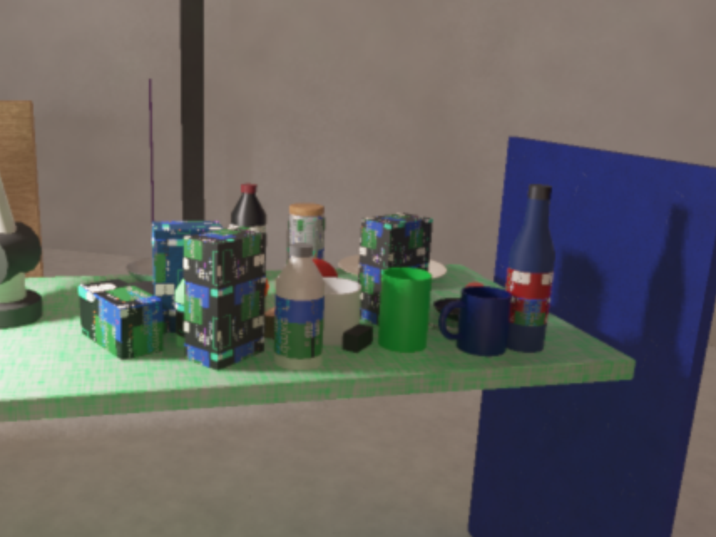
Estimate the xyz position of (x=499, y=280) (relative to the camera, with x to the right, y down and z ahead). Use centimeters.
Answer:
(29.0, 2.5, 157.0)

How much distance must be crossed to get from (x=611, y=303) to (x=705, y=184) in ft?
0.853

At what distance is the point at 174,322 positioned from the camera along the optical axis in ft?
3.406

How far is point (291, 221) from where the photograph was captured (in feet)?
4.410

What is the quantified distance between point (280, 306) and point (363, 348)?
6.30 inches

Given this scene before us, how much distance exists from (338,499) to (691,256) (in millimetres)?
1087

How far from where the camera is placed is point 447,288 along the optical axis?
1359 mm

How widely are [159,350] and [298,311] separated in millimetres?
208

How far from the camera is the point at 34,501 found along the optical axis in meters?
1.696

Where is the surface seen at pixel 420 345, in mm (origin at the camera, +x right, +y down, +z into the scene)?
(85, 108, 1032)

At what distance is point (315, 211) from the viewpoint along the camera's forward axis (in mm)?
1337

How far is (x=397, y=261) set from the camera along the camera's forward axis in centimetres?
111.1

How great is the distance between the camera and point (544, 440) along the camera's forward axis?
142.7cm

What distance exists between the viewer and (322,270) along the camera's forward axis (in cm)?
118.2

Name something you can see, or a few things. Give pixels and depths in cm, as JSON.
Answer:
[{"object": "mug", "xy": [404, 310], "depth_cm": 100.9}, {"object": "box", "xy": [225, 296], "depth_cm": 90.3}, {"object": "bottle", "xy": [531, 275], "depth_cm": 102.8}]
